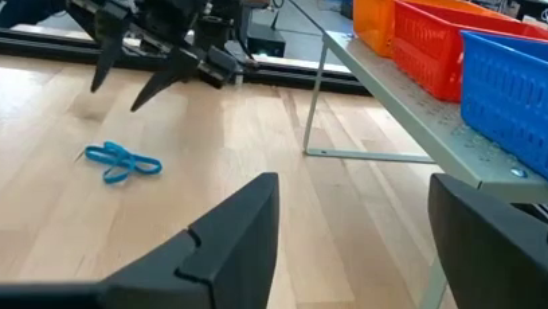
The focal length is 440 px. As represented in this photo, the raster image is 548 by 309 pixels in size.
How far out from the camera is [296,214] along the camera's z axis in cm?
43.5

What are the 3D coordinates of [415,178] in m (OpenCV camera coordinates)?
(0.176, 0.029, 0.531)

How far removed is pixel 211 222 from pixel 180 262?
0.56 inches

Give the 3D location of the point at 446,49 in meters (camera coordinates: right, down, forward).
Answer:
(0.122, -0.075, 0.293)

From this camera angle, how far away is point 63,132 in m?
0.510

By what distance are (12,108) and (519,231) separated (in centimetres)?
59.2

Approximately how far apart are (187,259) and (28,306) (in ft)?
0.101

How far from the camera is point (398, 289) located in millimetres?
361

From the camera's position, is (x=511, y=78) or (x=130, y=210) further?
(x=130, y=210)

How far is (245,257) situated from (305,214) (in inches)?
14.32

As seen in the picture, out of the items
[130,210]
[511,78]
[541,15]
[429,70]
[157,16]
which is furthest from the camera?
[541,15]

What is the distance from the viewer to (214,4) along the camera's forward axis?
0.687 metres

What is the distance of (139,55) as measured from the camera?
718mm

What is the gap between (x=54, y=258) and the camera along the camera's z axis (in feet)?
1.130

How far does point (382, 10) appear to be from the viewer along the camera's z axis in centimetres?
39.6

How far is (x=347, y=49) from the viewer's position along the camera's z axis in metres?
0.420

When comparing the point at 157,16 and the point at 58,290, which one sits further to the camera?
the point at 157,16
